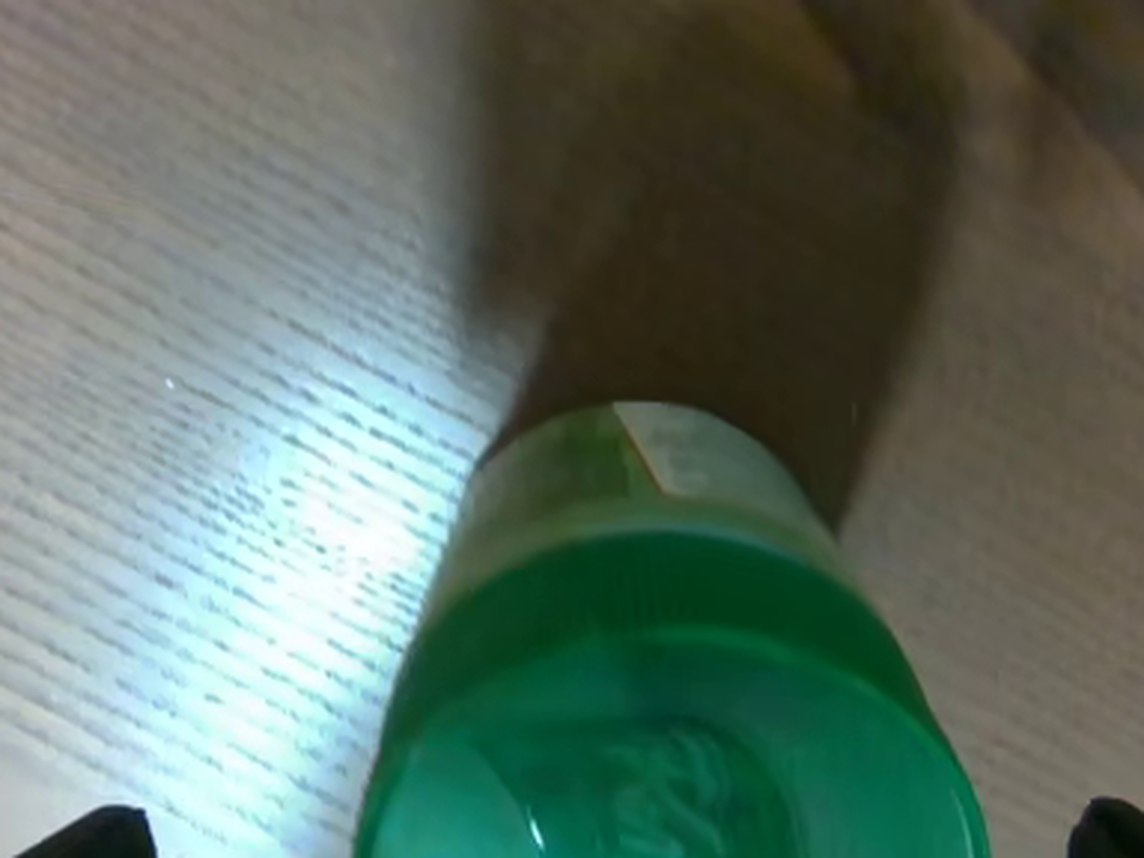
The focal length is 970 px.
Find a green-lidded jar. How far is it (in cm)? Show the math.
Pixel: (674, 850)
Edge pixels: (385, 729), (939, 729)
Span in the image = 939 - 385 = 554 px
Actual span ≈ 5.4 cm
Depth = focal length · actual span / span in the image = 970 · 5.4 / 554 = 9.5 cm
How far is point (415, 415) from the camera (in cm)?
16.9
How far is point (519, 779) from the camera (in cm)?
9.6
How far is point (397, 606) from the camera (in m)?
0.183
